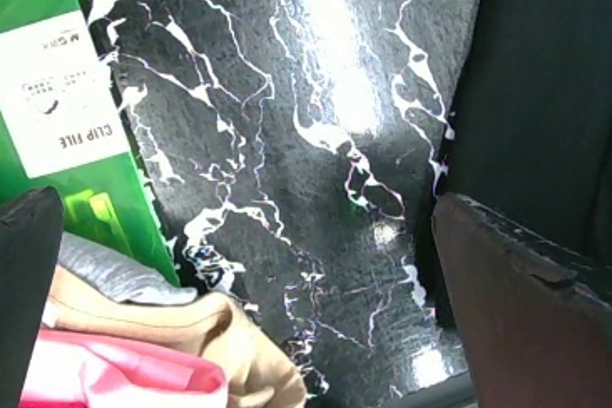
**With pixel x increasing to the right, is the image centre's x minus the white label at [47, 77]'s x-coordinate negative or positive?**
Positive

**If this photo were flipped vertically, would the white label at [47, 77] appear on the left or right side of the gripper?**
Left

